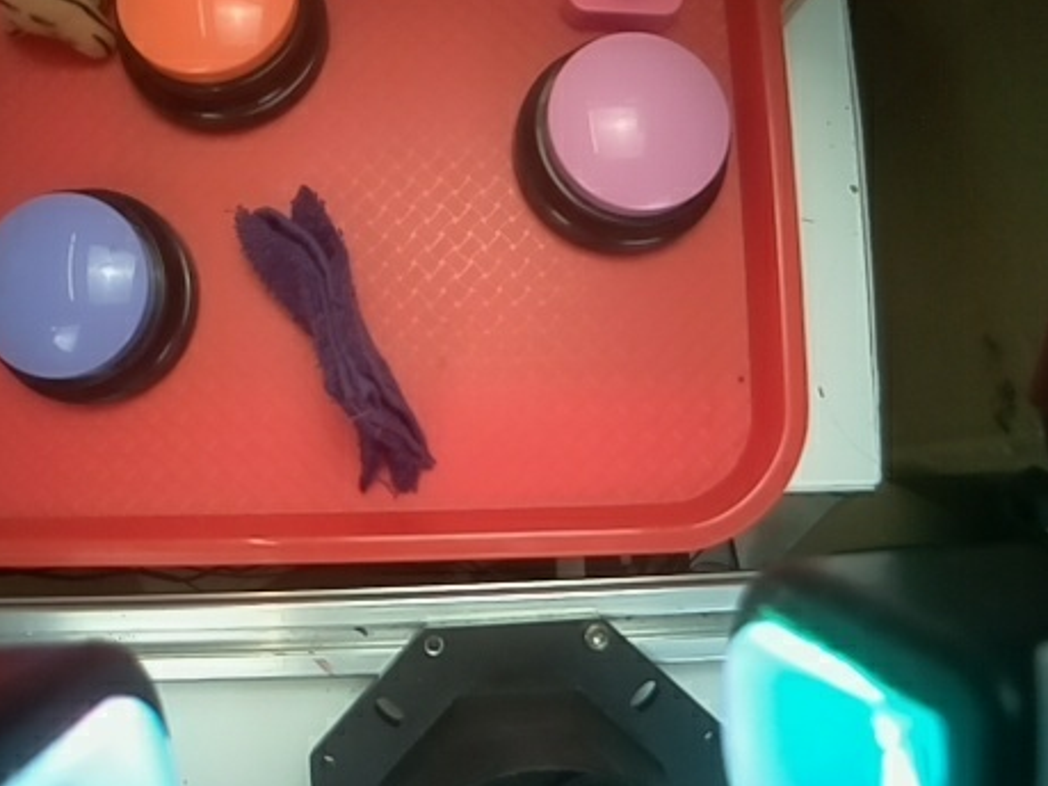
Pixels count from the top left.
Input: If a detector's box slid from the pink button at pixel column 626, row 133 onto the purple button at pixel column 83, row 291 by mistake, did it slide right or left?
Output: left
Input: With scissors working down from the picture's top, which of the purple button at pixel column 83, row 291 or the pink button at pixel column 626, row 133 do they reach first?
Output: the pink button
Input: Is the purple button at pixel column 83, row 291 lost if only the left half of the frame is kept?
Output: no
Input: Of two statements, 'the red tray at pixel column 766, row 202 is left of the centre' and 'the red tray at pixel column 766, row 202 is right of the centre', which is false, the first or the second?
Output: the first
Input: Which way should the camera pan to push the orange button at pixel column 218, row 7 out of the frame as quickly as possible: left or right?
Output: right
